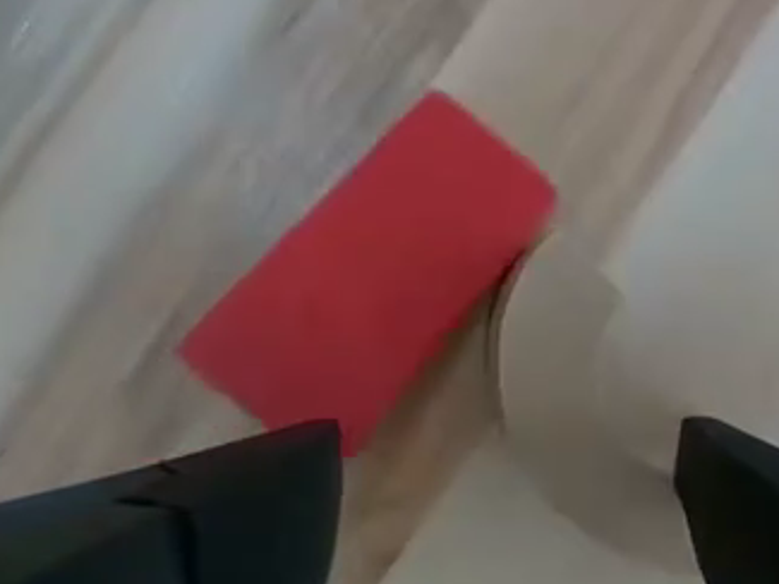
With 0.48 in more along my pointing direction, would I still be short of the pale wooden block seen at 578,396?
Yes
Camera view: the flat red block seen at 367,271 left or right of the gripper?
left
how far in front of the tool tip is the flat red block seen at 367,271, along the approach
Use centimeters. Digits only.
2
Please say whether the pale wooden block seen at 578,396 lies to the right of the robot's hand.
Yes
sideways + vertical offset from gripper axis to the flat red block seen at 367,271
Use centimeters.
left: 2 and up: 2
